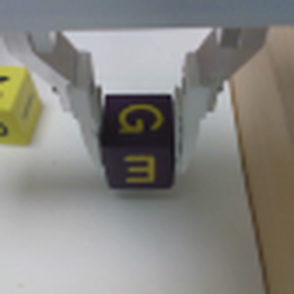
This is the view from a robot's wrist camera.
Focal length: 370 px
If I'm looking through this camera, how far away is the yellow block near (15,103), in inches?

8.2 in

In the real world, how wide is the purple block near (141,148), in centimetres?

3.5 cm

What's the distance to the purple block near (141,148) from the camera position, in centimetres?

18.3 cm

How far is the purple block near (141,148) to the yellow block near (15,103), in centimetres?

8.0 cm

